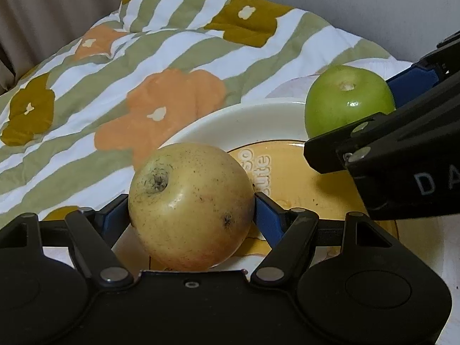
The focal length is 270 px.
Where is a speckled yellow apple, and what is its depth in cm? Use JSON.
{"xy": [191, 204], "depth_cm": 11.7}
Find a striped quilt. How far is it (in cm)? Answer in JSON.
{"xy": [111, 76], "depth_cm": 62.7}
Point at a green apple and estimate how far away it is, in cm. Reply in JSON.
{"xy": [349, 99], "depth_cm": 10.9}
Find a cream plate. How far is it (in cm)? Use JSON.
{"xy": [232, 119], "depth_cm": 19.0}
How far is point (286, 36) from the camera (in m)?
0.53
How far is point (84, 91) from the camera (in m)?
0.62
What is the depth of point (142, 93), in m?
0.59
